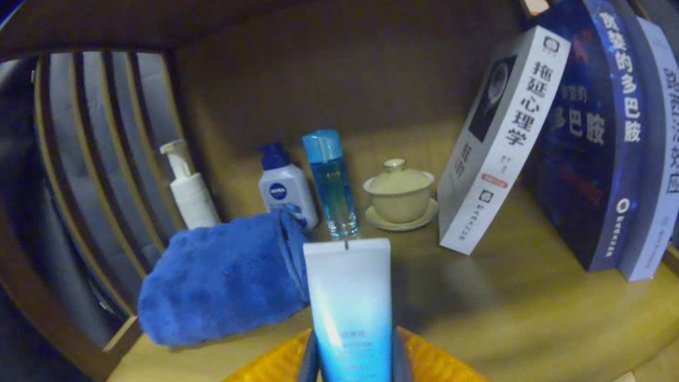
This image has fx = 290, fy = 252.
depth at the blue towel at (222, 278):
19.7 centimeters.
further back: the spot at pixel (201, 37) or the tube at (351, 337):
The spot at pixel (201, 37).
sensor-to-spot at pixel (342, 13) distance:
32.4 centimeters.
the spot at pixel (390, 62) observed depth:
34.7 centimeters.
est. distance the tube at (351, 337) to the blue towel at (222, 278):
12.5 centimeters.
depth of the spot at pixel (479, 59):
33.1 centimeters.
